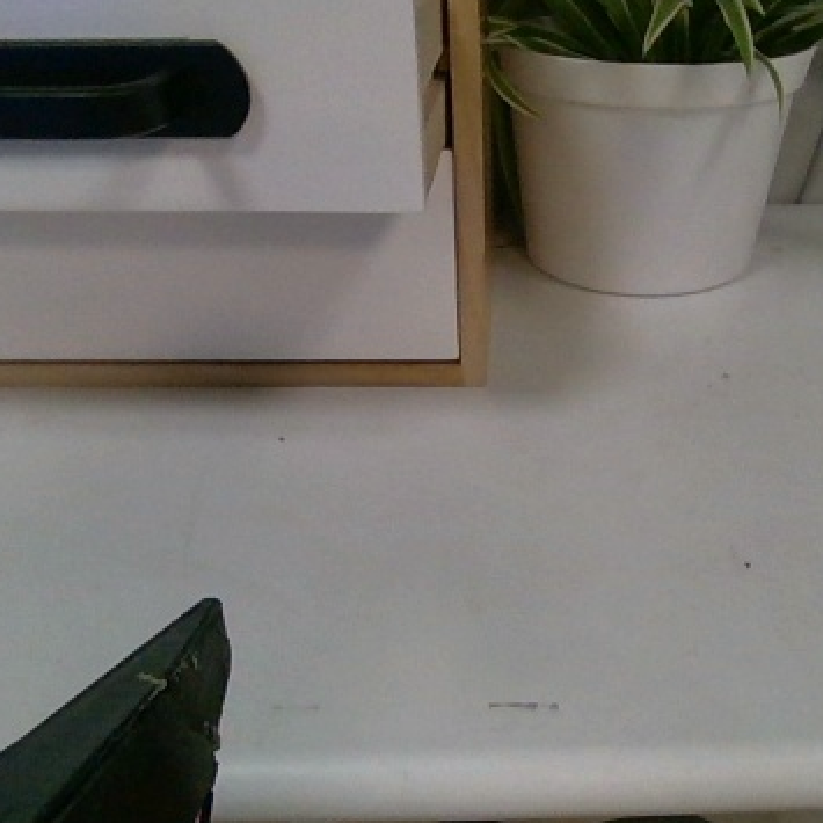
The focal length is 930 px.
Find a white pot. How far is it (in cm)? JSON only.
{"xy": [645, 158], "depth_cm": 48.5}
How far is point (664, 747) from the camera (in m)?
0.271
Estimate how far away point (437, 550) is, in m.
0.350
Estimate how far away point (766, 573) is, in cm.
33.7
